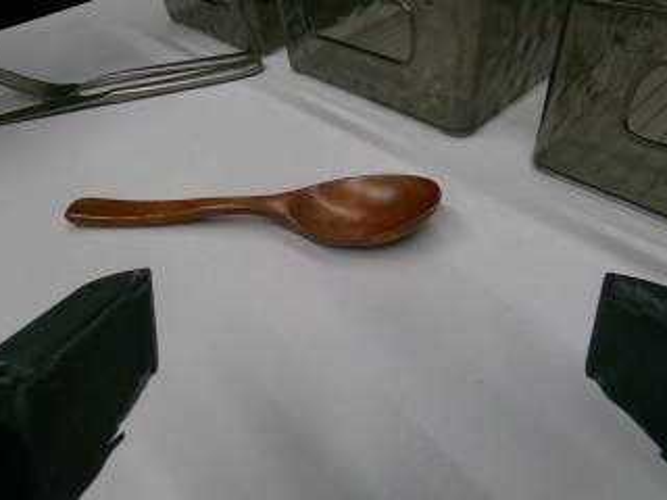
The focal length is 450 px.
Find the depth of the spot at (615, 78). Reply in plain English.
Estimated at 6.6 in.

Find the depth of the spot at (563, 26). Reply in plain English.
Estimated at 6.8 in.

Find the depth of the brown wooden spoon at (301, 209). Reply in plain English.
Estimated at 7.8 in.

